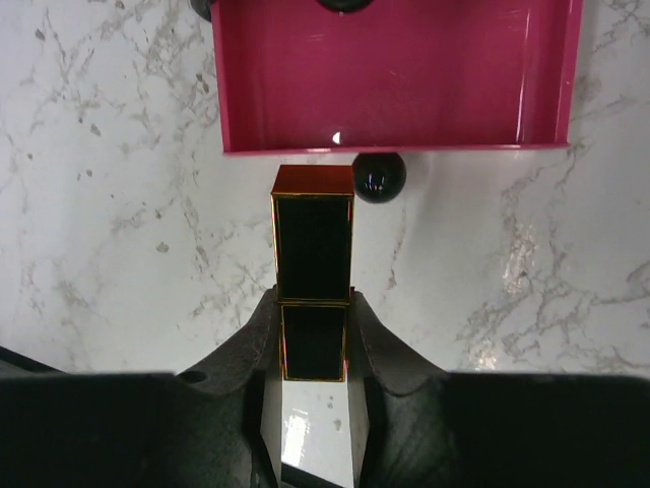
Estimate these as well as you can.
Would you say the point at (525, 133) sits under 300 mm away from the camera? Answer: yep
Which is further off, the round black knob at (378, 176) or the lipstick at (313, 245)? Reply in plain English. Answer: That would be the round black knob.
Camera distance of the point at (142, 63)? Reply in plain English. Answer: Around 276 mm.
